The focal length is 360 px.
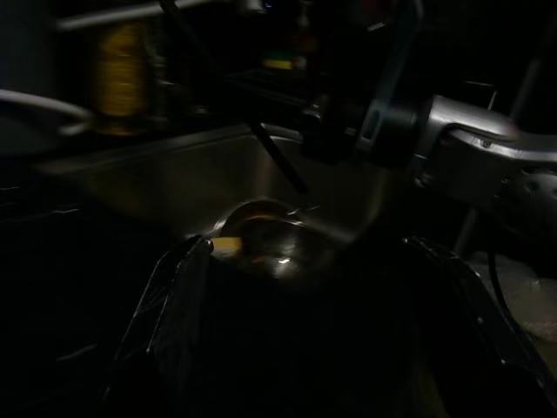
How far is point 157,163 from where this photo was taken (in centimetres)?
54.8

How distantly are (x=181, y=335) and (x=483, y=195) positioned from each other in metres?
0.203

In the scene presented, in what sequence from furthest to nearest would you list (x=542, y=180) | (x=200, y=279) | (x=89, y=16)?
(x=89, y=16) → (x=542, y=180) → (x=200, y=279)

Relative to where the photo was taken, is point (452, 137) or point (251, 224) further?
point (251, 224)

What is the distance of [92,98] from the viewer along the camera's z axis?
49.7 cm

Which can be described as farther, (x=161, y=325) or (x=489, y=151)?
(x=489, y=151)

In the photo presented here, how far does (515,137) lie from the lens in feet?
0.661

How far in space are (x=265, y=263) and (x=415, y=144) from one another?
0.396 metres

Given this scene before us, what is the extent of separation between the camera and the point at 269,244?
596mm

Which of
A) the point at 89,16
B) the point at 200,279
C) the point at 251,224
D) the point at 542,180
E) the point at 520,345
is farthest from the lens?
the point at 251,224

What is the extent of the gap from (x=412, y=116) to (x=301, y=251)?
0.408 meters

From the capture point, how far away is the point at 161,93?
1.923 feet

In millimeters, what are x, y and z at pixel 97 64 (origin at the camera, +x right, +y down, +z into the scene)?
(-256, -196, 485)

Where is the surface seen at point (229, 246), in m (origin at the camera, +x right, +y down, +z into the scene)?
(-0.085, 0.067, 0.569)

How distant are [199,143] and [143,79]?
0.445ft

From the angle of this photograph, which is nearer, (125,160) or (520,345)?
(520,345)

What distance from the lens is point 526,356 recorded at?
0.062m

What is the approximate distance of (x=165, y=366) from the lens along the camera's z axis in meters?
0.066

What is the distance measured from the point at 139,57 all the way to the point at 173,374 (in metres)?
0.543

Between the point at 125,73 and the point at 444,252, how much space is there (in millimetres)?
532

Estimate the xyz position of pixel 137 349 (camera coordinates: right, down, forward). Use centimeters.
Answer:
(-2.6, 2.6, 6.3)

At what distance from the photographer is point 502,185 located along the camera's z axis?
8.11 inches

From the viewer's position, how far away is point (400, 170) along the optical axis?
0.218 m
